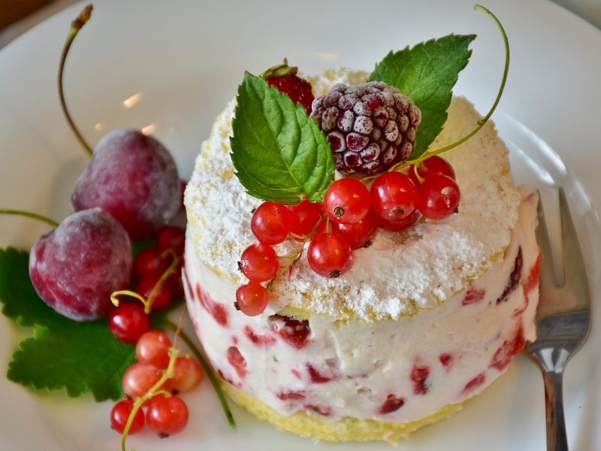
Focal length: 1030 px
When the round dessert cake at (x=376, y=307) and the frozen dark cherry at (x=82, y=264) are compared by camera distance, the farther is the frozen dark cherry.
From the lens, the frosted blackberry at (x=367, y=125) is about 21.6 cm away.
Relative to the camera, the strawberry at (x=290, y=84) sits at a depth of 24.2 cm.
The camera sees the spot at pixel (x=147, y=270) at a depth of 28.9 cm.
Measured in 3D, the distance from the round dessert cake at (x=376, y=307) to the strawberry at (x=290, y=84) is 5.6 cm.
